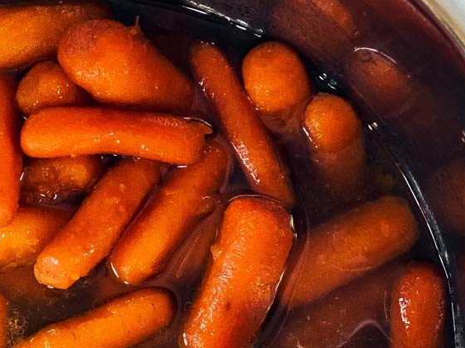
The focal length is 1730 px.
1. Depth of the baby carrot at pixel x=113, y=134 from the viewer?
46.7 cm
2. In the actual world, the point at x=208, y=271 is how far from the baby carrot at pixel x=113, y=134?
4.5 cm
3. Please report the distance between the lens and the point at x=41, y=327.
47.8 cm
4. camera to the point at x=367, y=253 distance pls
47.7 cm
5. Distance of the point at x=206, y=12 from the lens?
49.4 cm
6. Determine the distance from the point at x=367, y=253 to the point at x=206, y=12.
8.4 cm
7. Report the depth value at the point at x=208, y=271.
46.9 cm
